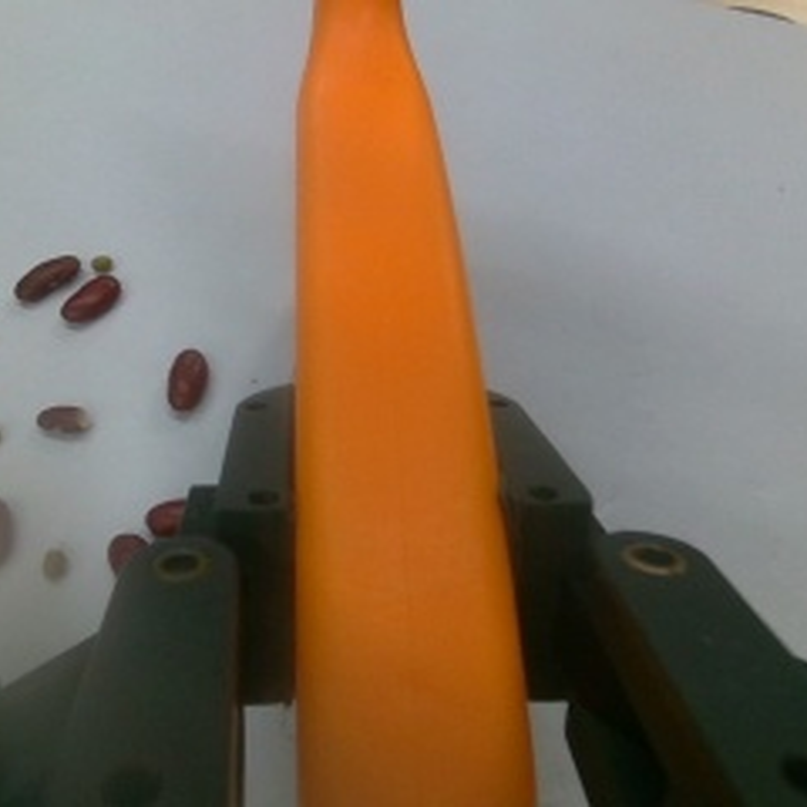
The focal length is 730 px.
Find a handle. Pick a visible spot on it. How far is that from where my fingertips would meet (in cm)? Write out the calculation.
Where the fingertips would meet: at (362, 444), depth ≈ 11.2 cm
Handle: at (395, 337), depth ≈ 8.6 cm
Ahead = object depth - fingertip depth = 8.6 - 11.2 = -2.6 cm
Right of the fingertips ≈ 0.2 cm
Down from the fingertips ≈ -1.4 cm
Distance = √(ahead² + right² + down²) = √((-2.6)² + 0.2² + (-1.4)²) = 3.0 cm
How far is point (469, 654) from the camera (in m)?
0.068
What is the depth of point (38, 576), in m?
0.146
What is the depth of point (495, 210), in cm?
19.6
